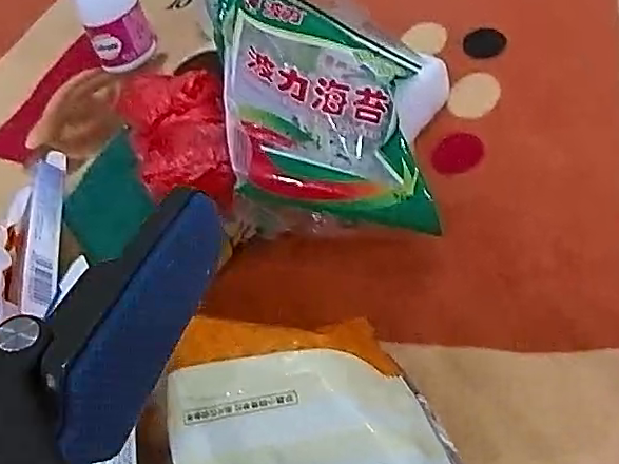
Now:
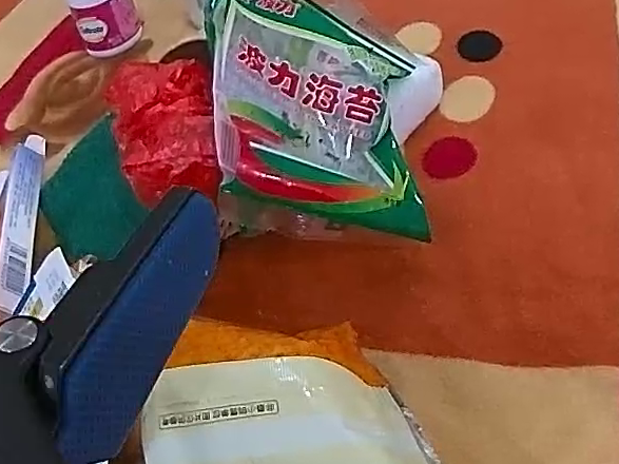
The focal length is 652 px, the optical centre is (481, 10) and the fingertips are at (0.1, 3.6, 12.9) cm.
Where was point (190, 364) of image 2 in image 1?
[211, 360]
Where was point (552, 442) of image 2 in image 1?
[563, 422]
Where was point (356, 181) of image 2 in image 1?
[367, 180]
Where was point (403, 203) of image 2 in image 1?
[413, 198]
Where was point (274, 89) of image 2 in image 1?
[284, 94]
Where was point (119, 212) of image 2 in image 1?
[137, 219]
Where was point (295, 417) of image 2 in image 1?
[313, 407]
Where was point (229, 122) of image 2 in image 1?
[240, 128]
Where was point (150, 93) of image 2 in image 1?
[164, 104]
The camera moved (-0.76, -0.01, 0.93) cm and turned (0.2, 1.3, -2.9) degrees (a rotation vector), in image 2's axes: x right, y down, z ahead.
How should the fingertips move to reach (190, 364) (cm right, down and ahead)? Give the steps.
Same point in image 1: (211, 360)
Lens distortion: too large to triangulate
Depth by eye ≈ 18.7 cm
Right of the camera ≈ -10.2 cm
Down from the camera ≈ 12.4 cm
From the fingertips = (right, down, depth) - fingertips = (-10.2, 12.4, 18.7) - (0.1, 3.6, 12.9) = (-10.3, 8.8, 5.8) cm
Between the fingers? no
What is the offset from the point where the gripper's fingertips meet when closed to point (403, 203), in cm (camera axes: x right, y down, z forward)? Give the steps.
Same point in image 1: (413, 198)
Lens distortion: small
Corrected for the turn = (413, 198) rotated by (-0.2, -1.3, 2.9) degrees = (388, 197)
Disparity in x = 388 - 403 = -15 px
Pixels from centre = 388 - 481 = -93 px
Depth = (focal length · move right - pixels from centre · move ahead) / disparity = (652 · (-0.76) - (-93) · 0.93) / (-15) = (-495.52 - (-86.49)) / (-15) = -409.03 / (-15) = 27.3 cm
Right of the camera ≈ -3.4 cm
Down from the camera ≈ 8.4 cm
From the fingertips = (right, down, depth) - fingertips = (-3.4, 8.4, 27.3) - (0.1, 3.6, 12.9) = (-3.5, 4.8, 14.4) cm
Between the fingers? no
